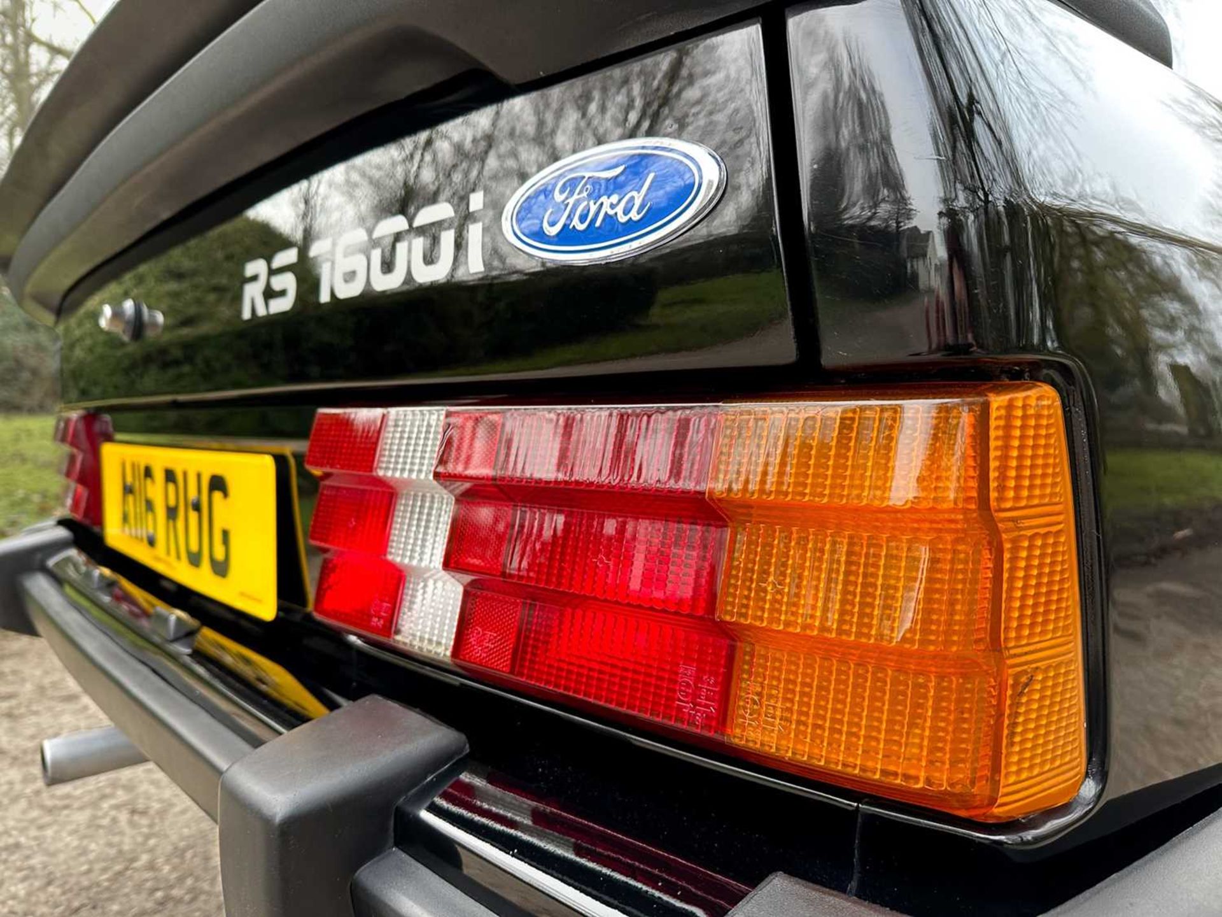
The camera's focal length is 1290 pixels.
the black rubber trim strip @ (136,695) to pixel (1086,222) dist: 0.713 meters
the yellow number plate depth (from camera): 0.997 meters
distance camera to pixel (1058,277): 0.576 meters
the red brake light lens @ (742,572) depth estimate: 0.603 meters
camera-to-black rubber trim strip @ (136,695) distance: 0.930 meters
pixel (1086,222) distance from lens: 0.598 meters
